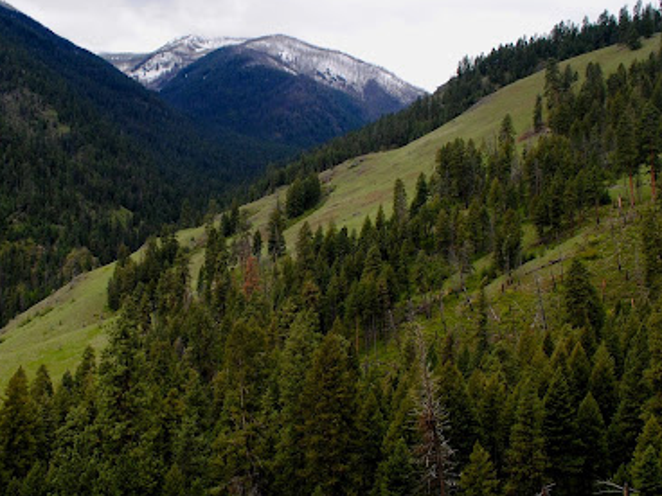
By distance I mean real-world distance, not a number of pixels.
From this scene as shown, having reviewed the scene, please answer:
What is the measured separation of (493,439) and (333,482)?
17676 mm

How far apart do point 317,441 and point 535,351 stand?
31995 mm

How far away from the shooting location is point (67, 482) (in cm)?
3681

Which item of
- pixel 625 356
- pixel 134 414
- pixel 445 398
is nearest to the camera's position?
pixel 134 414

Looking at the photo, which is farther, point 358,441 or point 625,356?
point 625,356

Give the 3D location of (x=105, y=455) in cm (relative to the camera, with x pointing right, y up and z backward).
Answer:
(-1354, -1246, -3676)

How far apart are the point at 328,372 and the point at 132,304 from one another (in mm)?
13599

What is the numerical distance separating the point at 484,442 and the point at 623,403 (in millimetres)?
11102

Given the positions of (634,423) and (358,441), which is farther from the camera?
(634,423)

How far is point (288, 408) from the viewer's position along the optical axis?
156 ft

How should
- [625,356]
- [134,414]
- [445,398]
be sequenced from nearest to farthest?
[134,414], [445,398], [625,356]

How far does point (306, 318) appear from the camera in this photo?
75147 mm

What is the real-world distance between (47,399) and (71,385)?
1553 cm

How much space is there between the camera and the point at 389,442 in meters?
47.1

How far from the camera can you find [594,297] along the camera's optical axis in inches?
3249

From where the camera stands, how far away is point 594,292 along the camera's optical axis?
8257 cm

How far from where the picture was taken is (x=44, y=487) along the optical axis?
133 ft

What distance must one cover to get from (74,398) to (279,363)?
1949 cm

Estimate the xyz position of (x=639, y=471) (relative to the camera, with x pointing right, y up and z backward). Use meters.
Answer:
(18.45, -13.59, -41.01)

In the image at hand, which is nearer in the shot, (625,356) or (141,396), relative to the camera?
(141,396)

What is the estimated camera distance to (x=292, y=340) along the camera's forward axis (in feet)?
200

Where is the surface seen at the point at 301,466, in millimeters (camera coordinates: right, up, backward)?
(-2110, -14546, -42328)

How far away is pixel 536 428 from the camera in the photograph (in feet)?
152
